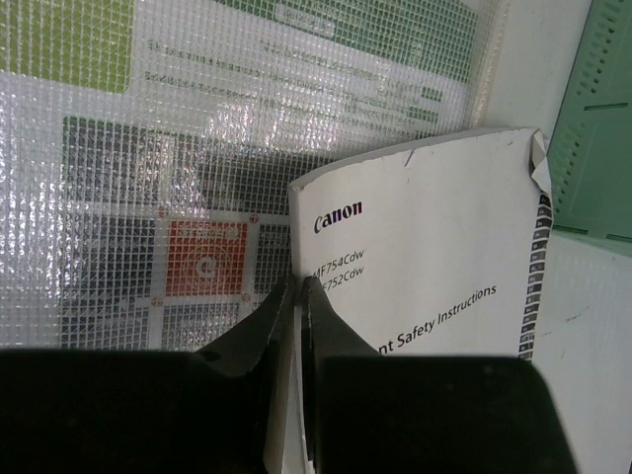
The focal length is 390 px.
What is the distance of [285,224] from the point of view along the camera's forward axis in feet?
0.591

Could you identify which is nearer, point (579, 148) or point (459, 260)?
point (459, 260)

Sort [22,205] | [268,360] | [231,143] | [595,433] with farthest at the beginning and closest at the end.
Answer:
1. [595,433]
2. [231,143]
3. [22,205]
4. [268,360]

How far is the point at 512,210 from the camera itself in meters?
0.229

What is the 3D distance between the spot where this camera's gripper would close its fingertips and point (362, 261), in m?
0.038

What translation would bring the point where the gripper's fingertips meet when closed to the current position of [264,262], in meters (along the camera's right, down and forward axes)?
(-0.018, -0.007, 0.030)

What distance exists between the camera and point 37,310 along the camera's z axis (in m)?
0.141

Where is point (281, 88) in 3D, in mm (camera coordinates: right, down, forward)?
(-15, -66, 165)

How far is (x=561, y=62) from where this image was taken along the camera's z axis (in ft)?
0.826

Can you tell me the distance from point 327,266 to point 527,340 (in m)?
0.193

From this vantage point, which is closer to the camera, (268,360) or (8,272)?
(268,360)

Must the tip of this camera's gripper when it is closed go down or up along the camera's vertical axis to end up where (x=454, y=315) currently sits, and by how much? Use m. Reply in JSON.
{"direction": "down", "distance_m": 0.026}

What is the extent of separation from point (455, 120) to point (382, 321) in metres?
0.119

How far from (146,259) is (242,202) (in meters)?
0.045

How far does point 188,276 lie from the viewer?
164mm

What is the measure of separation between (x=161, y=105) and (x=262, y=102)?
40mm

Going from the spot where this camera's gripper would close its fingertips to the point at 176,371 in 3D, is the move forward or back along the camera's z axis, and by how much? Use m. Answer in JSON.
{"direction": "back", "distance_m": 0.117}

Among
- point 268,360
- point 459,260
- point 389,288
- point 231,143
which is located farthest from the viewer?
point 459,260

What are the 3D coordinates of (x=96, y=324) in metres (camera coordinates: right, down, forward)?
(-0.086, 0.032, 0.151)

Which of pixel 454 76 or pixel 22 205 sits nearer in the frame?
pixel 22 205

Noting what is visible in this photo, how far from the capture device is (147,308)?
15.9 centimetres

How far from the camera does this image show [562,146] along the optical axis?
0.253 metres

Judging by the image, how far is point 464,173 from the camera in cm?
19.9

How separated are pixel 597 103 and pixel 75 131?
0.285 meters

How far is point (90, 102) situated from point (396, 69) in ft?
0.450

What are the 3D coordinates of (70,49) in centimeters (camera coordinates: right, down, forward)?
(-8.3, -6.5, 12.9)

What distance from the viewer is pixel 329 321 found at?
98 millimetres
